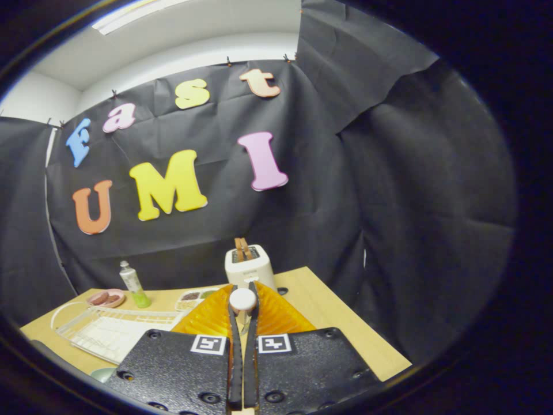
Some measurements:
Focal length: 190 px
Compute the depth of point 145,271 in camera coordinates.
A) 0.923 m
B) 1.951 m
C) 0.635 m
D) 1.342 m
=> C)
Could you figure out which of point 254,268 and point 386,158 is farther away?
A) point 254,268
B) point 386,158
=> B)
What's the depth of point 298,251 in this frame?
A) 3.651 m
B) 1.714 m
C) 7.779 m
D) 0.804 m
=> D)
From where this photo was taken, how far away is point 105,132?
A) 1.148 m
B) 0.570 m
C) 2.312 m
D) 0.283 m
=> B)
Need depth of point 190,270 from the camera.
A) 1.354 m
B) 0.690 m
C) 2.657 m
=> B)
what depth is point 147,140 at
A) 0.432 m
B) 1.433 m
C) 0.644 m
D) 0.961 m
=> C)
